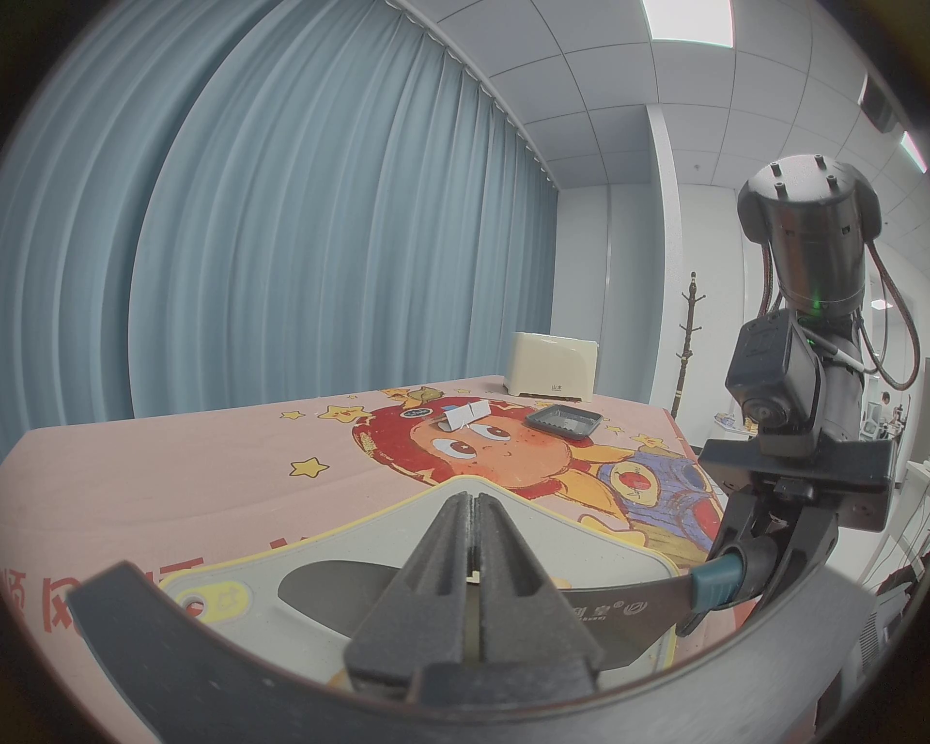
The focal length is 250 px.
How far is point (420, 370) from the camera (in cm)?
129.7
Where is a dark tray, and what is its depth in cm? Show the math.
Position in the image: (582, 425)
Endpoints: (533, 413), (595, 429)
Size in pixels = √((595 − 533)² + (429 − 413)²) = 64 px
Actual size ≈ 11.1 cm
Distance = focal length × actual size / size in pixels = 250 × 11.1 / 64 = 43.4 cm
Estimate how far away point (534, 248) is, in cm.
228.7
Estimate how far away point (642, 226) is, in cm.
216.3
